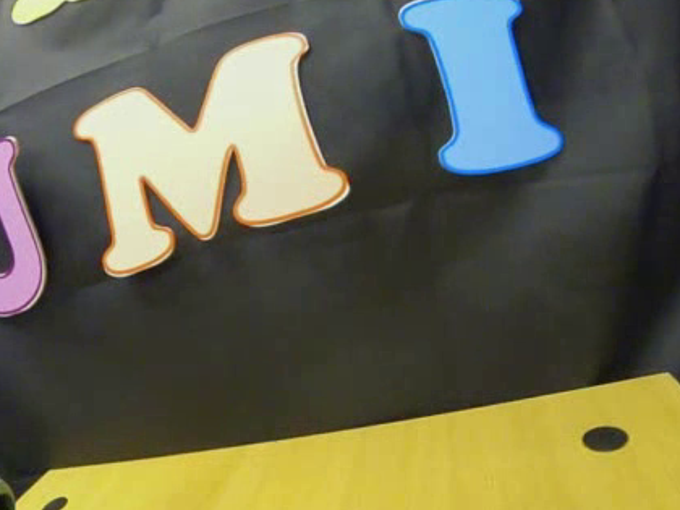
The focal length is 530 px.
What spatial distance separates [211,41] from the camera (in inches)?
29.27

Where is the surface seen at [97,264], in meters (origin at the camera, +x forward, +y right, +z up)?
(0.798, -0.399, 0.006)

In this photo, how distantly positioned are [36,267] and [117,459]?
428mm

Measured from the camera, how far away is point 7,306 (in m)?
0.831

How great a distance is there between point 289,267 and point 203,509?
0.403m

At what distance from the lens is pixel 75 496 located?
2.432ft

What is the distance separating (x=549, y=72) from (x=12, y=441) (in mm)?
1241

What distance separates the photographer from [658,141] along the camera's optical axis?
64.4 cm

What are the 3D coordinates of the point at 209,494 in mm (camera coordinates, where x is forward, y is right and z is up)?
(648, -199, -368)

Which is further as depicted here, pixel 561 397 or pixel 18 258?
pixel 18 258

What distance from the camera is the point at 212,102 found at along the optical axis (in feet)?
2.449

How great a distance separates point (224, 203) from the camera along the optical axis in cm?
75.6

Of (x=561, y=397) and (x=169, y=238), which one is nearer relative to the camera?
(x=561, y=397)

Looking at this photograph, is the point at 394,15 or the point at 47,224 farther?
the point at 47,224

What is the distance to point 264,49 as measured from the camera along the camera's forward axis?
2.392 ft

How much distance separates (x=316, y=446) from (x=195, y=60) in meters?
0.703

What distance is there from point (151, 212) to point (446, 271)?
45.7cm

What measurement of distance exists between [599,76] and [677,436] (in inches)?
22.64

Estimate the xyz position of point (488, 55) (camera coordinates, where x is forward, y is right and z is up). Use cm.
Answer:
(67.5, 18.9, 33.5)

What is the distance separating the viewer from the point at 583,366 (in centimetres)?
71.3

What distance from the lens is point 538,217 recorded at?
2.279 feet
